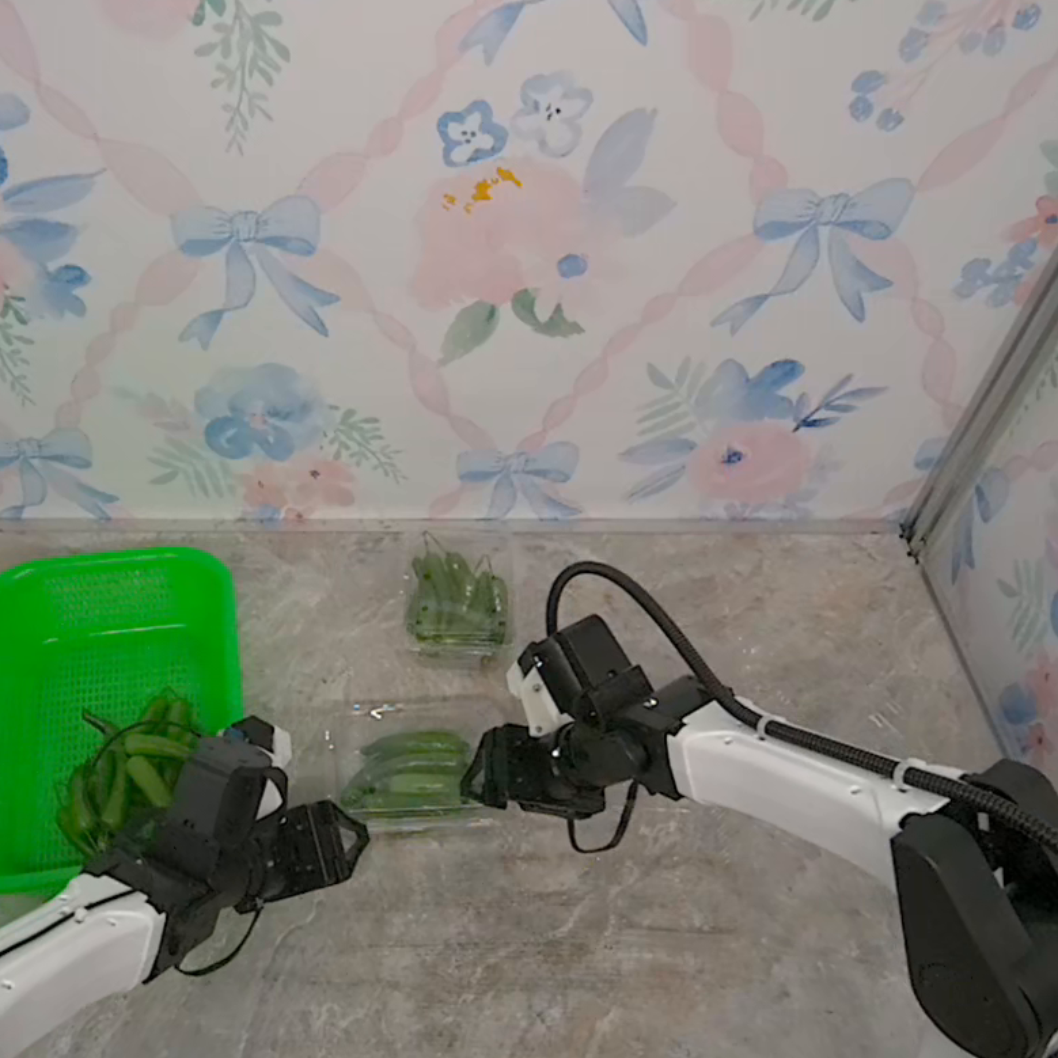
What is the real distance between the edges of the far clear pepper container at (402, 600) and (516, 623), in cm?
12.8
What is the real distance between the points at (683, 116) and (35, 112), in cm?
57.0
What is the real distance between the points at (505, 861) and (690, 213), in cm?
64.1
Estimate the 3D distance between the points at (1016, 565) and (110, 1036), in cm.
103.4
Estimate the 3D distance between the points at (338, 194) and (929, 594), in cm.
84.3
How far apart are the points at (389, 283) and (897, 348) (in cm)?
54.3
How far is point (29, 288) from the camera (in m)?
1.018
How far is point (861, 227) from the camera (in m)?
0.972
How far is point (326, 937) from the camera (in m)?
0.913
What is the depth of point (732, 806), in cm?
64.0
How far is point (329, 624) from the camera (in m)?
1.146
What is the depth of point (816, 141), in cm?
91.2
